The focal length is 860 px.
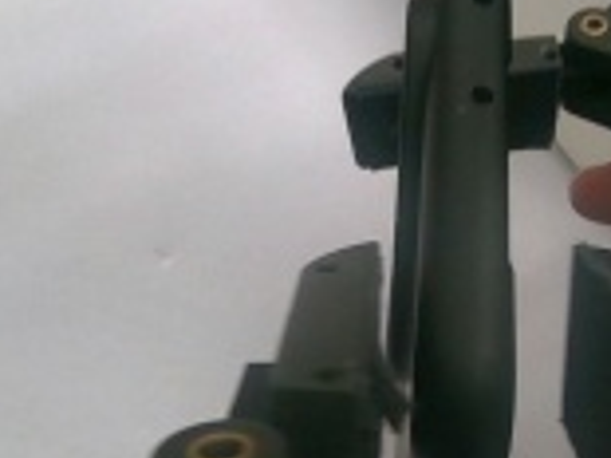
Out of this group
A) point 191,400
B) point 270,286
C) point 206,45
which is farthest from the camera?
point 206,45

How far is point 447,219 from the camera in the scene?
0.396 feet

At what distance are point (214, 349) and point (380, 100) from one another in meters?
0.136

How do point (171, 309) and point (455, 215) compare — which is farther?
point (171, 309)

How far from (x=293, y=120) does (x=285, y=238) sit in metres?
0.047

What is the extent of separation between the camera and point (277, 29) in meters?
0.333

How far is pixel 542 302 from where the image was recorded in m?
0.322

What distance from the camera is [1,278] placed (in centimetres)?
26.1

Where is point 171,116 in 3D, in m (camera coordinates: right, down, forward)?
(-0.045, -0.038, 0.303)

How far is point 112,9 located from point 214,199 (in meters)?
0.077

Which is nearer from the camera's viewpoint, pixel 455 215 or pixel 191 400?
pixel 455 215

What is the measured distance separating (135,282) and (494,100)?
0.552ft

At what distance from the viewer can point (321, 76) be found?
0.331 meters

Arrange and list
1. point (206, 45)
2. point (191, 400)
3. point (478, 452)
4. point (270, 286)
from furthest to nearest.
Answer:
point (206, 45) > point (270, 286) > point (191, 400) > point (478, 452)

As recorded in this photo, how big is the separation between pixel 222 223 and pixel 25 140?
66 mm

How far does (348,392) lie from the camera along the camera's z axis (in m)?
0.078

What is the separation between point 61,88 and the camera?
29.4cm

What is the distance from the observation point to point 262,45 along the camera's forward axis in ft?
1.075

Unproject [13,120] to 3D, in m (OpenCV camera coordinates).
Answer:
(-0.091, -0.033, 0.284)

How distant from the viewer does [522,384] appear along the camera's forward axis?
304 mm

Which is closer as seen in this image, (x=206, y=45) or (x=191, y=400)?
(x=191, y=400)

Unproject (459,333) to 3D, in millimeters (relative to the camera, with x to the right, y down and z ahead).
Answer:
(21, 14, 112)
